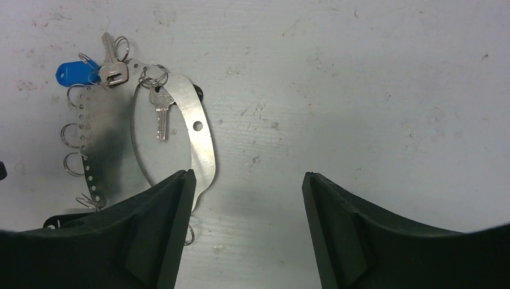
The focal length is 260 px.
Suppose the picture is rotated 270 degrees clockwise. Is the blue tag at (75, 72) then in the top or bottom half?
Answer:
Bottom.
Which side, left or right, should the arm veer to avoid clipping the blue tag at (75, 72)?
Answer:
Right.
